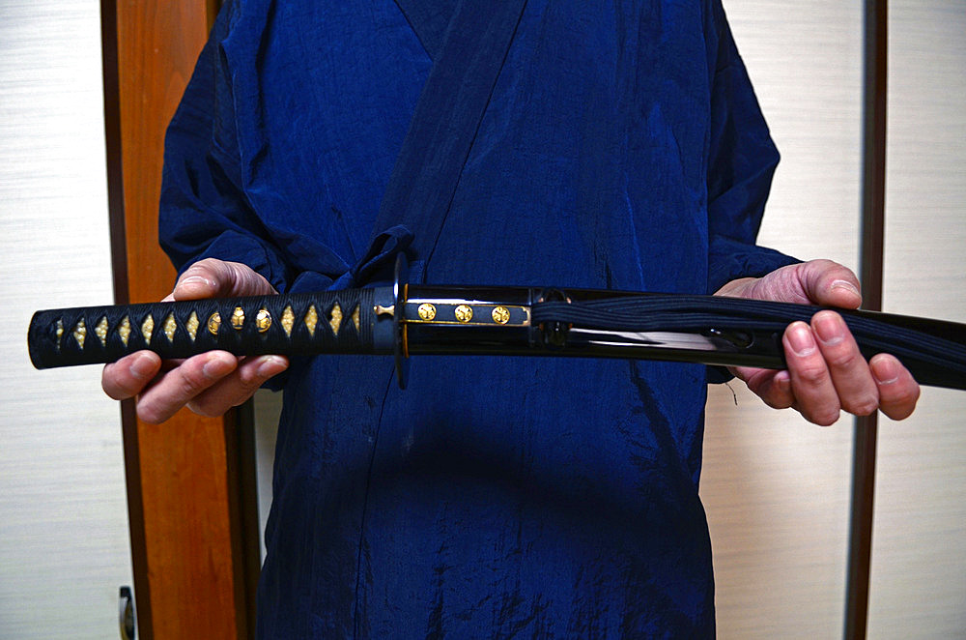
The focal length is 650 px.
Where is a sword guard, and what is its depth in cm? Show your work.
Position in the image: (399, 319)
Edges: (400, 251), (402, 388)
Apparent span = √((402 - 400)² + (388 - 251)²) = 137 px
Real span ≈ 7.8 cm
Distance = focal length × real span / apparent span = 650 × 7.8 / 137 = 37.0 cm
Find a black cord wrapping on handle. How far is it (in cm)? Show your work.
Position in the image: (205, 327)
Edges: (28, 338), (373, 318)
Apparent span = √((373 - 28)² + (338 - 318)²) = 346 px
Real span ≈ 21.5 cm
Distance = focal length × real span / apparent span = 650 × 21.5 / 346 = 40.4 cm
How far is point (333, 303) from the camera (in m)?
0.396
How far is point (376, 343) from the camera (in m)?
0.379
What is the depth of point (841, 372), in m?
0.370
